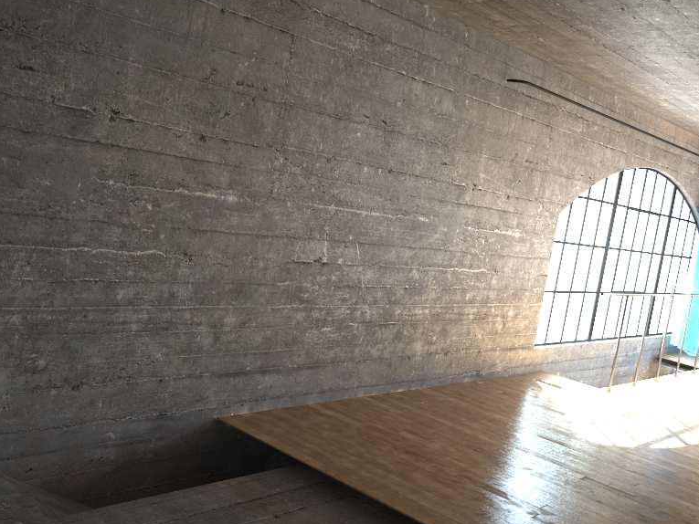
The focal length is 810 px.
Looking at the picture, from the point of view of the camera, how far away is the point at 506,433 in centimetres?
503

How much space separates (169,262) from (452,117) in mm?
2400

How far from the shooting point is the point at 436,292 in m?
5.68

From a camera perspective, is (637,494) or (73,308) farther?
(637,494)

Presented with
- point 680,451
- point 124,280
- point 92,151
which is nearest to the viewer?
point 92,151

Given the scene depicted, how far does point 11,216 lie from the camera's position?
3.23 m

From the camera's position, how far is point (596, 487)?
4320 mm

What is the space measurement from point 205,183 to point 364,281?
4.77ft

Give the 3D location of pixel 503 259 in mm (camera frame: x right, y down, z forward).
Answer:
(1198, -21, 6301)

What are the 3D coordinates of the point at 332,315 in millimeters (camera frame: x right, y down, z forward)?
(-105, 319, 4875)

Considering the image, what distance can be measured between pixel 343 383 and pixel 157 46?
2.45 meters

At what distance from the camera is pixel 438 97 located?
206 inches

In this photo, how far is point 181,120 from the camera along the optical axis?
375 cm

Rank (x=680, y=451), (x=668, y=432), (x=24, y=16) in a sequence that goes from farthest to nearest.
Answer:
(x=668, y=432) → (x=680, y=451) → (x=24, y=16)

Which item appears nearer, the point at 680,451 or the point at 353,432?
the point at 353,432

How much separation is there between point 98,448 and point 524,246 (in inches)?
153

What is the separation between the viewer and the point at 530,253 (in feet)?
21.7

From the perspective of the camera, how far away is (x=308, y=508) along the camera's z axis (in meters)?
3.59

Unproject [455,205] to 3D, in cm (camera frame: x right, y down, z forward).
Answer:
(74, -40, 564)

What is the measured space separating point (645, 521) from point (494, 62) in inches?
125

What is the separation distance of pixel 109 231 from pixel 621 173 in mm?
5660

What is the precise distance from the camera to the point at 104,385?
3.74 meters

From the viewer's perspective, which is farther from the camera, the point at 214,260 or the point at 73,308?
the point at 214,260
